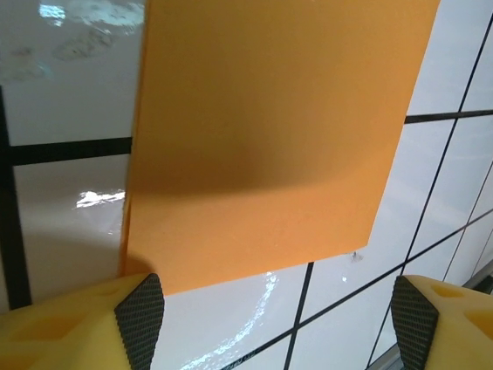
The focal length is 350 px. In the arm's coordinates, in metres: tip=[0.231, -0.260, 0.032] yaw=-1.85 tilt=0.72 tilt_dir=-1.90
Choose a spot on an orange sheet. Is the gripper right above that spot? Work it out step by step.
Orange sheet: at (283, 57)
Spot straight below the gripper: (227, 244)
Offset right in the image ≈ 0.023 m
Offset up in the image ≈ 0.055 m
Image right, in the arm's axes = (cos(yaw), sin(yaw)) = (cos(-1.85), sin(-1.85)) = (-0.276, -0.961)
Image up, in the arm's axes = (-sin(yaw), cos(yaw)) = (0.961, -0.276)
Move = offset right × image right + offset up × image up = 0.023 × (-0.276, -0.961) + 0.055 × (0.961, -0.276) = (0.047, -0.037) m
Goal = tip + move = (0.231, -0.260) + (0.047, -0.037) = (0.278, -0.297) m
Distance to move = √(0.047² + (-0.037)²) = 0.060 m
Lined up (within 0.02 m)? 0.060 ≥ 0.02, so no
